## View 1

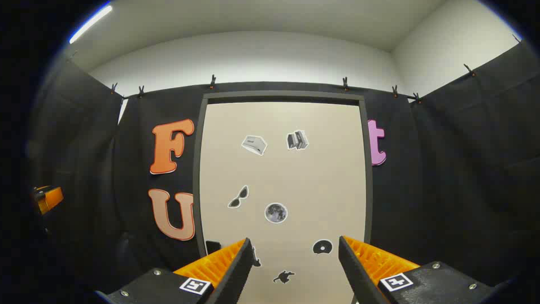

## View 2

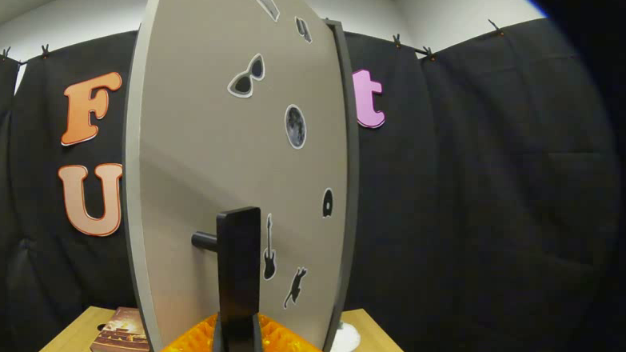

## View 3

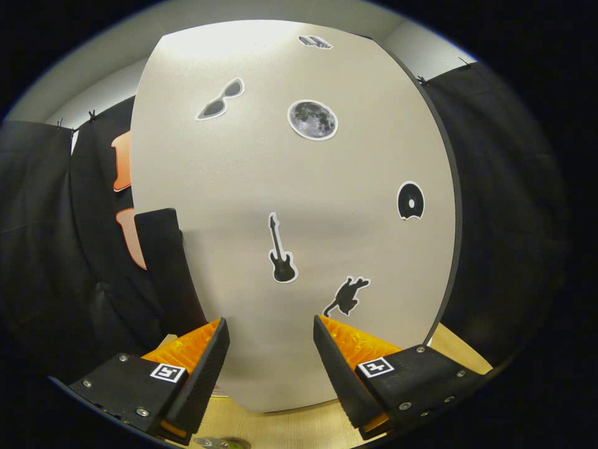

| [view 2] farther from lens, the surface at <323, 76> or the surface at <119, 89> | the surface at <119, 89> |
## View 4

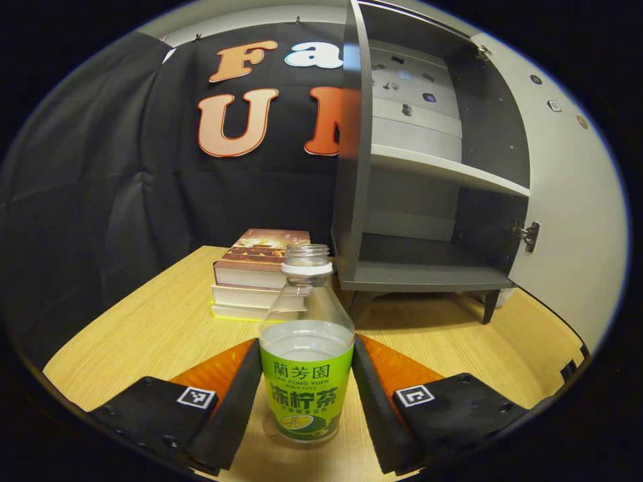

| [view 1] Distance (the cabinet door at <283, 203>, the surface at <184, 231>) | 72.0cm |
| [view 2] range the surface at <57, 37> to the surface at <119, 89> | 36.9cm |
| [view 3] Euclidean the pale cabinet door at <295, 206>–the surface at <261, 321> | 10.9cm |
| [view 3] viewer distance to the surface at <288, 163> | 14.1cm |
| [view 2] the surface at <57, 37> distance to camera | 28.6cm |
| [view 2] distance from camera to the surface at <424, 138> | 44.0cm |
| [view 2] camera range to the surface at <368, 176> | 40.4cm |
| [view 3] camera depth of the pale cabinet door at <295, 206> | 14.4cm |
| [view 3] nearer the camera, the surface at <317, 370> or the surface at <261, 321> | the surface at <261, 321> |
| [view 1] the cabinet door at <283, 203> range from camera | 35.0cm |
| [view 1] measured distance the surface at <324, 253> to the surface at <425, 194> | 95.0cm |
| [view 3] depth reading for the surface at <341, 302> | 16.2cm |
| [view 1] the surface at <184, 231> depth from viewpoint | 77.4cm |
